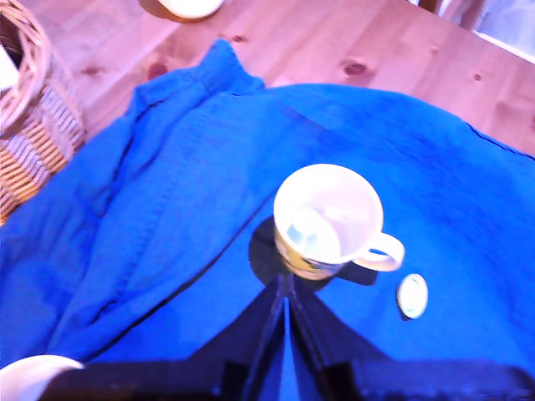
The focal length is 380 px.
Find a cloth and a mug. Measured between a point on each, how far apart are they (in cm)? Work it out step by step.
Cloth: at (125, 259), depth ≈ 31.1 cm
Mug: at (328, 209), depth ≈ 28.6 cm
Offset in the image plane ≈ 16.8 cm
Depth offset = 31.1 − 28.6 = 2.5 cm
Straight-line distance = √(offset in the image plane² + depth offset²) = √(16.8² + 2.5²) = 17.0 cm
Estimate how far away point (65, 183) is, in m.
0.314
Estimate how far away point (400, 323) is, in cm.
32.6
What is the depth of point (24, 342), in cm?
28.9
